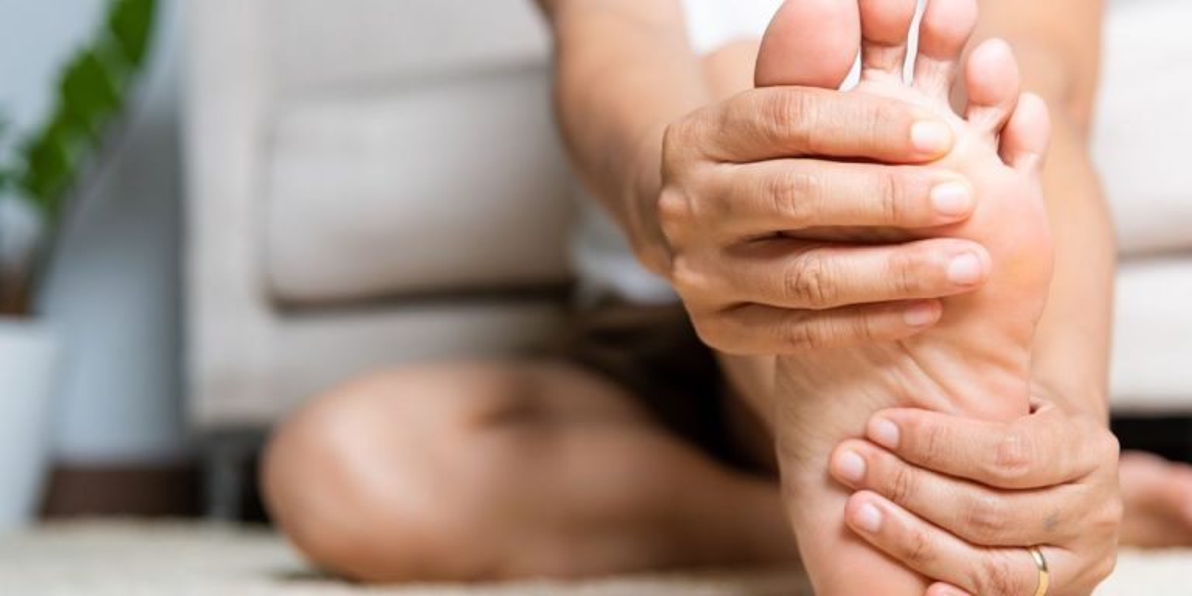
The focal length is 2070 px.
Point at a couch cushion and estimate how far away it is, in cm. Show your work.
Location: (416, 191)
Opposite edges: (264, 216), (565, 166)
Size in pixels = sqrt((565 - 264)**2 + (216 - 166)**2) = 305 px
True size ~ 27.0 cm
Depth = focal length * true size / size in pixels = 2070 * 27.0 / 305 = 183.2 cm
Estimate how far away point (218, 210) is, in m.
1.933
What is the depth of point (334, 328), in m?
1.863
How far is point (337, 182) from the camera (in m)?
1.867
